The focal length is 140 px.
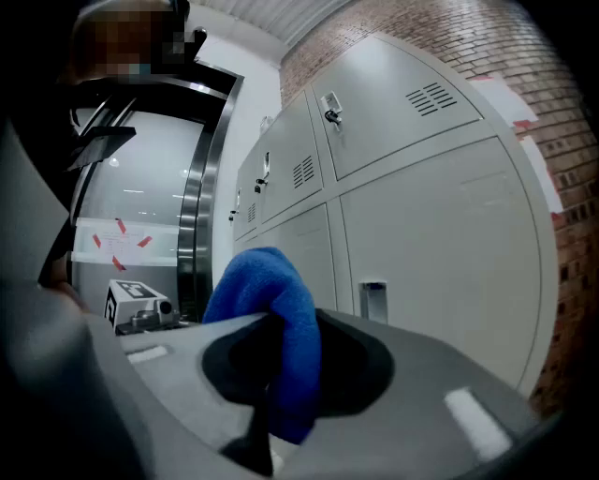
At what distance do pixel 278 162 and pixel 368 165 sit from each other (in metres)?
0.301

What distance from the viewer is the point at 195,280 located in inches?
22.45

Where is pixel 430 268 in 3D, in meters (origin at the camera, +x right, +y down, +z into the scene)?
(0.158, 0.036, 0.133)

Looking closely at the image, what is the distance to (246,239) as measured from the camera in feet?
1.786

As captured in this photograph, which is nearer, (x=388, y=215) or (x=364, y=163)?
(x=388, y=215)

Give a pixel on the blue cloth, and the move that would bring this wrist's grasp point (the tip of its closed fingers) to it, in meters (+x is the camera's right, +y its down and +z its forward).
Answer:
[266,301], offset (-0.015, -0.012, -0.020)

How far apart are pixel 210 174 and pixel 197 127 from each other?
68.8cm

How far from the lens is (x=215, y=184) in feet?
2.297

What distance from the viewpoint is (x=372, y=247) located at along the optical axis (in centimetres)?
19.2

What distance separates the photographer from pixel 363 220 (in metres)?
0.206

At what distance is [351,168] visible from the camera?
0.740 ft

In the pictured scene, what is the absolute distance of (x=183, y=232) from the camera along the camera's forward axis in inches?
26.95

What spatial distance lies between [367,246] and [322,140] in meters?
0.252

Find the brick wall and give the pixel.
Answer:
(524, 56)

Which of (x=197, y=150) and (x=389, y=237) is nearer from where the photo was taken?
(x=389, y=237)

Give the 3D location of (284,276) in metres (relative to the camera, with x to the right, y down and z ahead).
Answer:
(-0.010, 0.024, 0.089)

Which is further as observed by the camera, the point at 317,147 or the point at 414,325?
the point at 317,147

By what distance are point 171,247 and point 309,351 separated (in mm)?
944

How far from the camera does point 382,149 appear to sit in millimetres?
183
